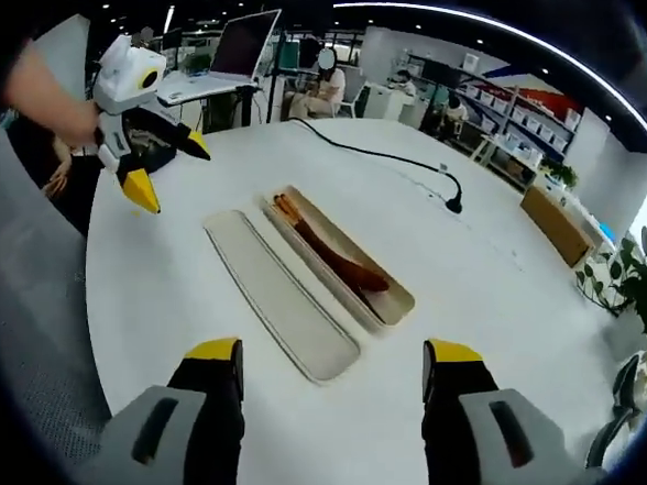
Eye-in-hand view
Quick one: point (415, 81) or point (320, 406), which is farther out from the camera? Format: JSON
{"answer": "point (415, 81)"}
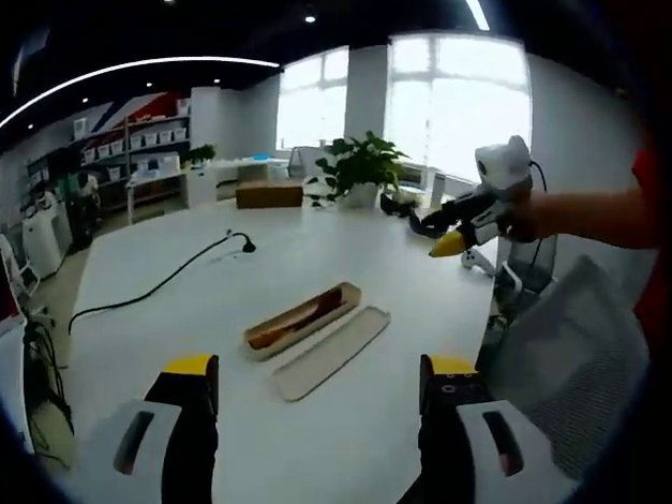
Quick one: point (244, 395) or point (358, 61), which is farther out from the camera? Format: JSON
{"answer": "point (358, 61)"}
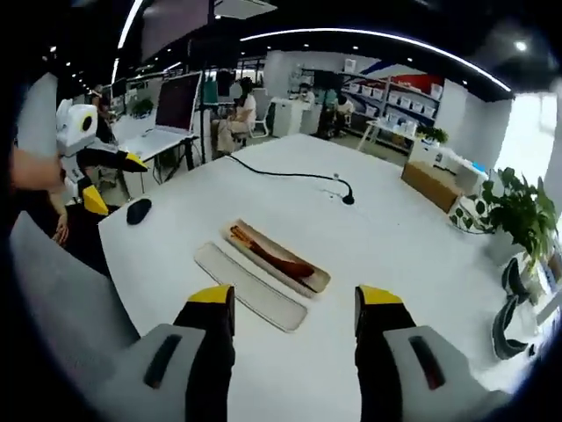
Quick one: point (422, 79) or point (267, 283), which is farther out from the camera? Format: JSON
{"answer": "point (422, 79)"}
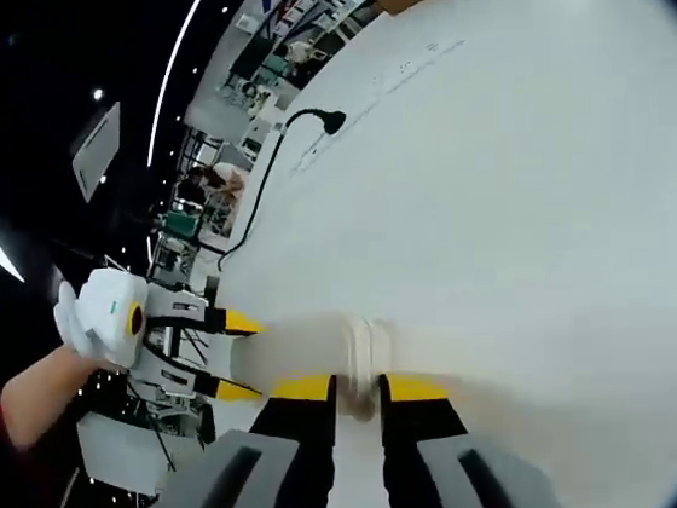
Quick one: point (227, 370) or point (537, 80), which is farther out from the camera? Format: JSON
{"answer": "point (227, 370)"}
